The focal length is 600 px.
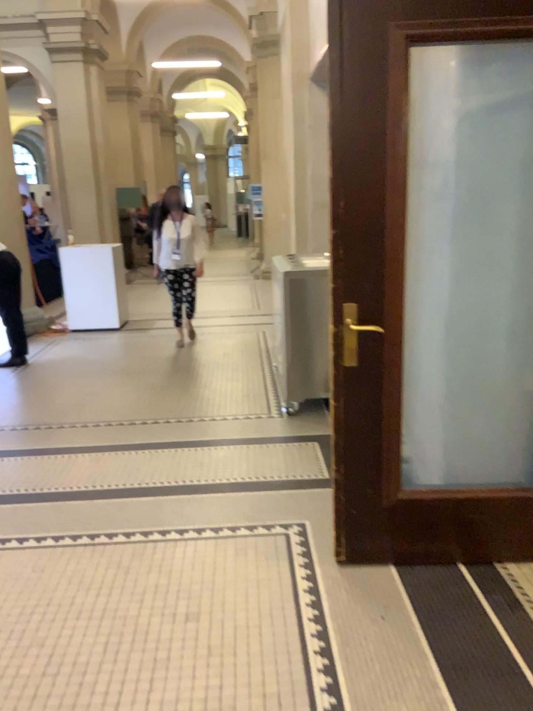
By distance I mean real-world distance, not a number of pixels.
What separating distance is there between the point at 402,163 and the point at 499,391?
1044mm

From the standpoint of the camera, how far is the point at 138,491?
122 inches

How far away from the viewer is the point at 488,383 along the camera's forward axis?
249cm

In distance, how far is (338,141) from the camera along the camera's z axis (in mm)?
2109

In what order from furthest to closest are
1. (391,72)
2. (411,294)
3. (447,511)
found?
(411,294) > (447,511) > (391,72)

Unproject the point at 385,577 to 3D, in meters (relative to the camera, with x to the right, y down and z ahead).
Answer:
(0.47, 0.90, 2.32)

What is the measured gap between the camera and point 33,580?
7.80 feet

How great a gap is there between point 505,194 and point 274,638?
6.04 feet

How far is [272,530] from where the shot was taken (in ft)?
8.83

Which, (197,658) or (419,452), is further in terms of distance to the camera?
(419,452)

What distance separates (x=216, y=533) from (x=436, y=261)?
5.05ft

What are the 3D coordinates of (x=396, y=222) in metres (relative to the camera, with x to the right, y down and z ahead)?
(0.46, -0.44, 2.09)

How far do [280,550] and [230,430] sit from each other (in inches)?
55.2

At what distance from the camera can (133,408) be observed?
434 cm

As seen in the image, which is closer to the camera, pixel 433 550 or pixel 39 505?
pixel 433 550

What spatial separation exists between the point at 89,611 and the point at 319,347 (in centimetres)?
231

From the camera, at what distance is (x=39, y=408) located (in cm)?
438

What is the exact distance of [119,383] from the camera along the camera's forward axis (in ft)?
16.1

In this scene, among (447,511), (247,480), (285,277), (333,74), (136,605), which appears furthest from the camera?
(285,277)

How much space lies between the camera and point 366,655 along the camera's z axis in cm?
193

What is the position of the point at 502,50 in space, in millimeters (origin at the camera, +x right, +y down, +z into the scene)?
(862, -1082, 2166)

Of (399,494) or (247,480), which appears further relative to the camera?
(247,480)

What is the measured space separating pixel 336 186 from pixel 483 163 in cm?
61
